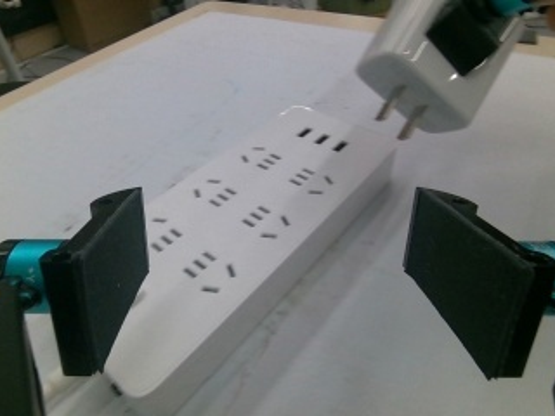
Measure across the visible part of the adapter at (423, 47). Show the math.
True size ≈ 4.6 cm
Edge pixels: (383, 24), (490, 86)
Size in the image = √((490 − 383)² + (86 − 24)²) = 124 px
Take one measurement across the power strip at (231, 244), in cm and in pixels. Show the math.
True size ≈ 8.9 cm
Edge pixels: (172, 189), (285, 294)
Size in the image = √((285 − 172)² + (294 − 189)²) = 154 px
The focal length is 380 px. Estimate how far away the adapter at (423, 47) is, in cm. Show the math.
Distance from the camera = focal length × true size / size in the image = 380 × 4.6 / 124 = 14.1 cm
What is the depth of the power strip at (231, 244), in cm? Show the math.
Distance from the camera = focal length × true size / size in the image = 380 × 8.9 / 154 = 22.0 cm
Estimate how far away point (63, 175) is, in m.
0.293
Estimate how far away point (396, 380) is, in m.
0.165
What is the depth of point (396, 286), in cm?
20.0
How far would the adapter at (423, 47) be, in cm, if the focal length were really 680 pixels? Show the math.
Distance from the camera = focal length × true size / size in the image = 680 × 4.6 / 124 = 25.2 cm
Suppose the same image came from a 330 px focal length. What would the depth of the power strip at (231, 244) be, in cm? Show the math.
Distance from the camera = focal length × true size / size in the image = 330 × 8.9 / 154 = 19.1 cm
